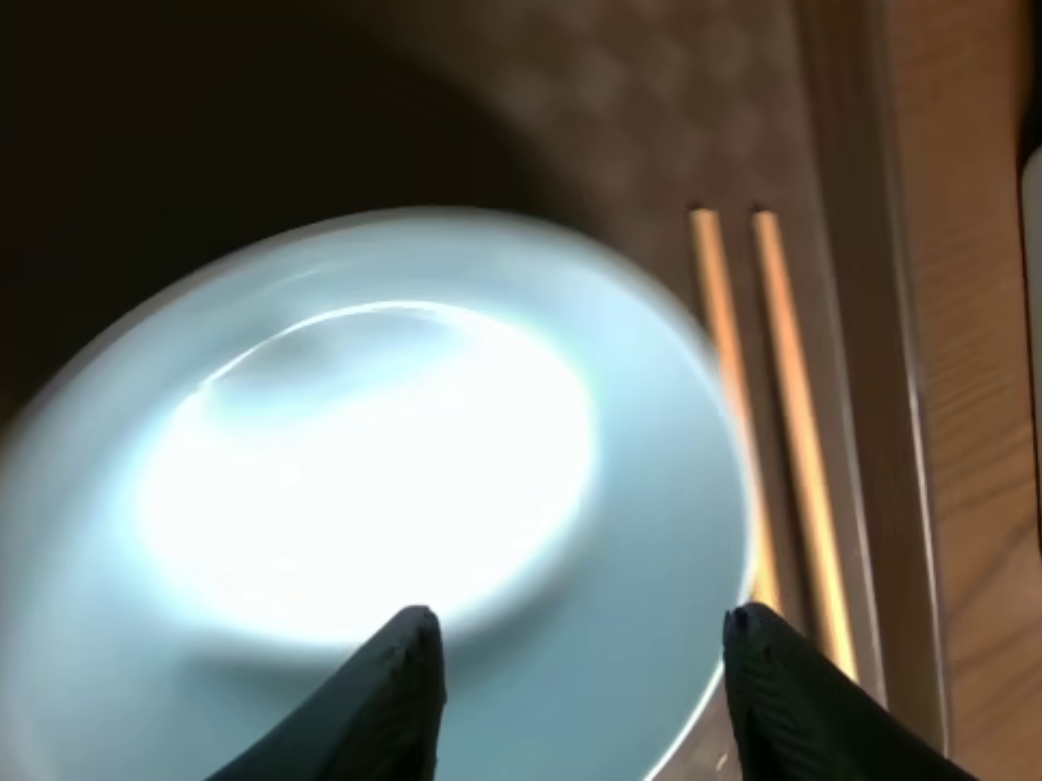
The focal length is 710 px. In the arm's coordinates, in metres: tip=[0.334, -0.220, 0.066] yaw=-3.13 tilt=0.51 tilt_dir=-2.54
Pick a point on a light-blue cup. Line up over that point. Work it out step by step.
Light-blue cup: pixel (398, 419)
Spot straight below the gripper: (450, 494)
Error right in the picture ~ -0.011 m
Error up in the picture ~ 0.018 m
Picture right, in the arm's axes = (cos(yaw), sin(yaw)) = (cos(-3.13), sin(-3.13)) = (-1.000, -0.012)
Picture up, in the arm's axes = (-sin(yaw), cos(yaw)) = (0.012, -1.000)
Move = error right * picture right + error up * picture up = -0.011 * (-1.000, -0.012) + 0.018 * (0.012, -1.000) = (0.011, -0.018) m
Target = tip + move = (0.334, -0.220) + (0.011, -0.018) = (0.345, -0.238) m
Distance to move = sqrt(0.011**2 + (-0.018)**2) = 0.021 m
Lined up already (within 0.02 m)? 0.021 >= 0.02, so no
